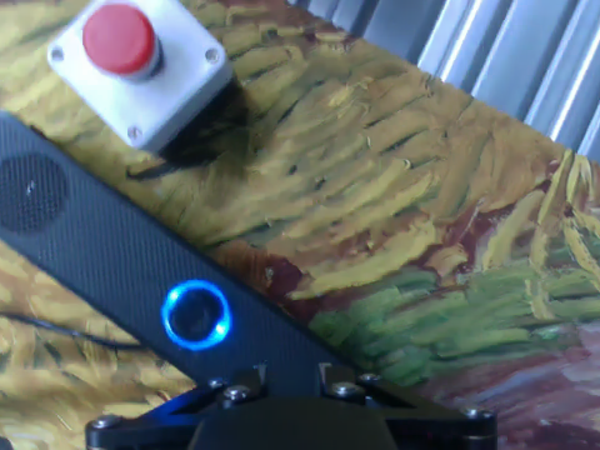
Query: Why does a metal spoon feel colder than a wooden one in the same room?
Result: Metal conducts heat away from your hand faster than wood does.
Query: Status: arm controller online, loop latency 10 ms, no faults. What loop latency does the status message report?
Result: 10 ms
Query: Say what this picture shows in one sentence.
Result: A robot gripper's view of a long dark speaker with a glowing blue ring and a red push button on a white box, both on a surface with a painted pattern.
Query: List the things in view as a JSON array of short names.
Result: ["dark speaker with a blue light ring", "white box with a red push button", "black cable", "ridged silver metal surface", "painted-pattern surface", "black gripper"]
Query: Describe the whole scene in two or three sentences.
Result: A long dark speaker with a lit blue ring lies diagonally on a surface covered in thick yellow, green and reddish brushstrokes. A white box with a red push button sits near the top left, and ridged silvery metal fills the top right corner. Part of a black gripper with visible screws shows at the bottom edge.
Query: Estimate the camera's range to the point near 196,313. [cm]
Result: roughly 30.1 cm
